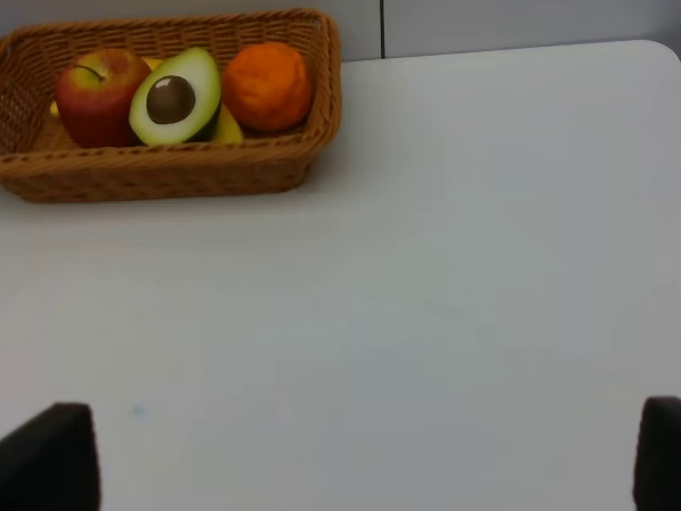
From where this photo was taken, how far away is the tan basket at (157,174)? 0.522 m
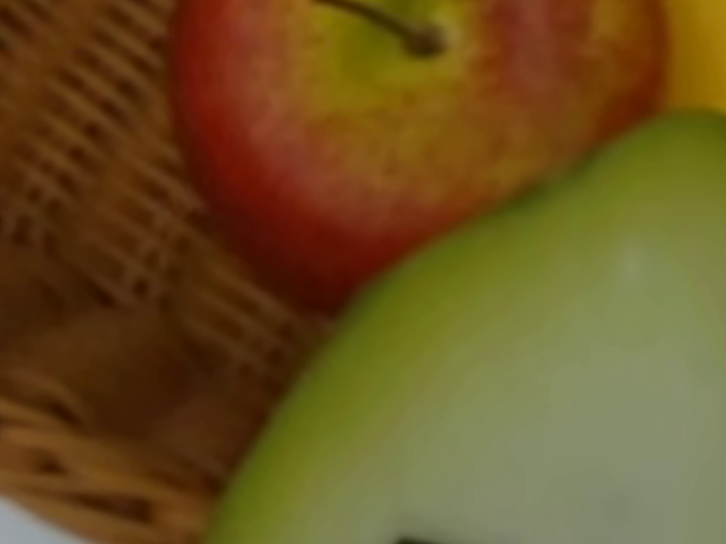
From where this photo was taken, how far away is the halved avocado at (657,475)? 0.085 m
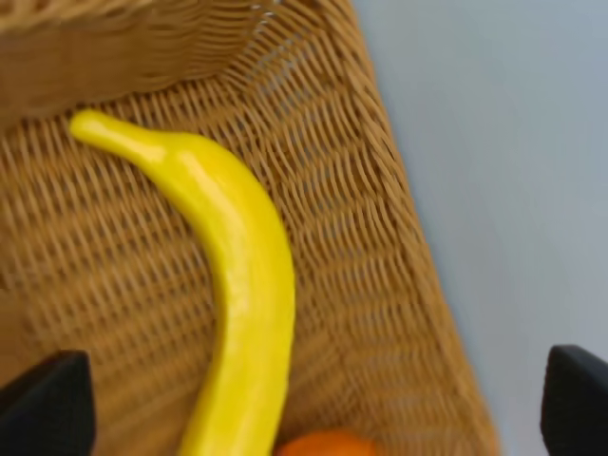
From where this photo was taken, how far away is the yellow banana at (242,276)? 0.238 m
